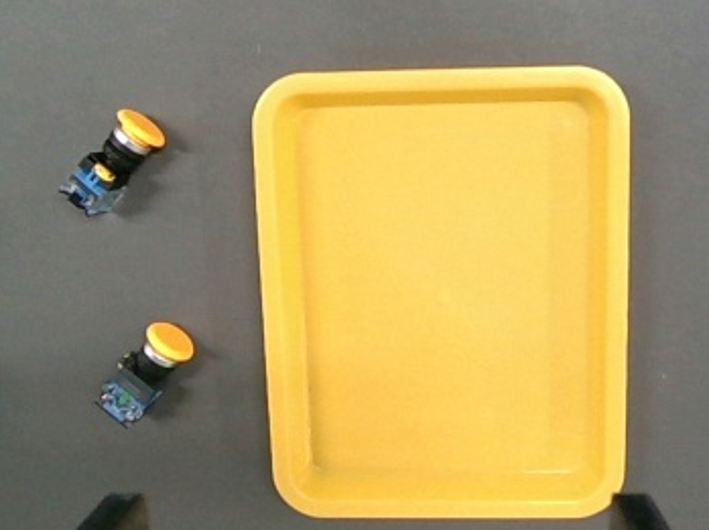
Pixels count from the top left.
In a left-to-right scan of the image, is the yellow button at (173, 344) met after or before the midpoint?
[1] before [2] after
[1] before

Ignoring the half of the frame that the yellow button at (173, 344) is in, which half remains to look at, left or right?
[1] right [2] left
[1] right

